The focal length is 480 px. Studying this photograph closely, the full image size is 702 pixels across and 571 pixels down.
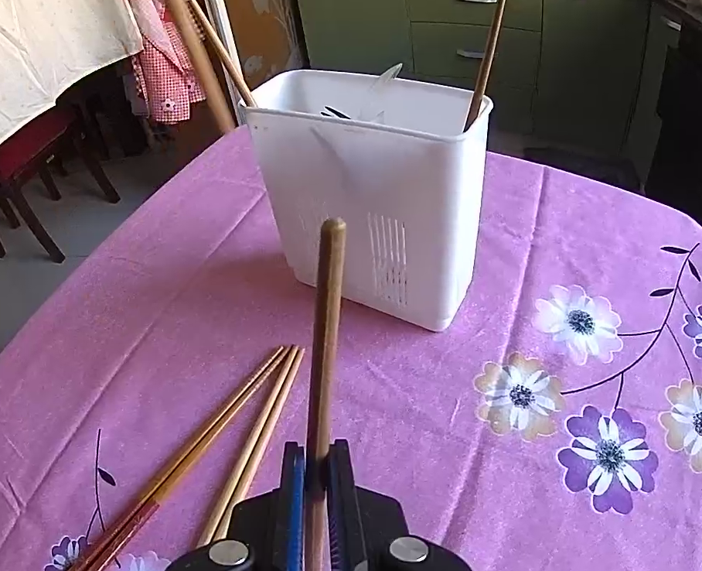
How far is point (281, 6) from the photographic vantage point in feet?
4.878

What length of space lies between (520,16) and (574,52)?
0.761 feet

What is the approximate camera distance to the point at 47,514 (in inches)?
10.01

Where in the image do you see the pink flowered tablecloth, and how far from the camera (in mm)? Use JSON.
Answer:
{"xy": [466, 478], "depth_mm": 259}

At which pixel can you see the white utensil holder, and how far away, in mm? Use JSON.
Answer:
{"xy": [373, 200], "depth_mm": 273}

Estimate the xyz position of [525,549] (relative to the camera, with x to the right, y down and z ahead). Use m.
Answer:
(0.102, 0.143, 0.224)

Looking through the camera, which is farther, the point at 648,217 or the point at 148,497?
the point at 648,217

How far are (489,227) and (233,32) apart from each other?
3.668 feet

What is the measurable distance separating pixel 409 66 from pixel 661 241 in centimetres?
150.0

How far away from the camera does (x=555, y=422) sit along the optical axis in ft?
0.908

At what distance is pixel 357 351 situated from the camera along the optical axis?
1.087 feet

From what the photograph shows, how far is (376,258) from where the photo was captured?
1.013ft

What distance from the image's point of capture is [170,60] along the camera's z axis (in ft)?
3.631

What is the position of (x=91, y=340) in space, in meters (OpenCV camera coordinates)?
(-0.221, 0.043, 0.364)

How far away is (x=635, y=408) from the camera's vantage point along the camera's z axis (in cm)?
27.6

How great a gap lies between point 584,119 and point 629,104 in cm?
20.5

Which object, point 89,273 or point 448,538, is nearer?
point 448,538

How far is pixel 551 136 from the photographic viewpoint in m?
1.734

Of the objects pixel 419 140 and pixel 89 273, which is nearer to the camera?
pixel 419 140
